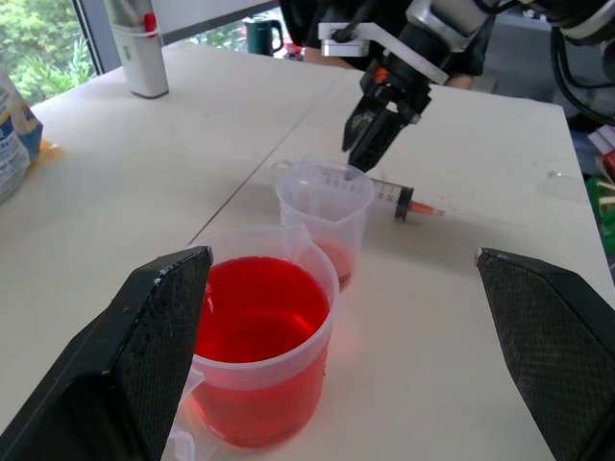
Using depth, how far is the spot at pixel x=271, y=282 from the spot at pixel x=484, y=237?
=> 24.8 cm
Distance from the spot at pixel x=574, y=254 to the spot at pixel x=343, y=418?
=> 28.9 cm
What's the distance from my viewpoint to the spot at pixel x=168, y=171?
=> 43.1 cm
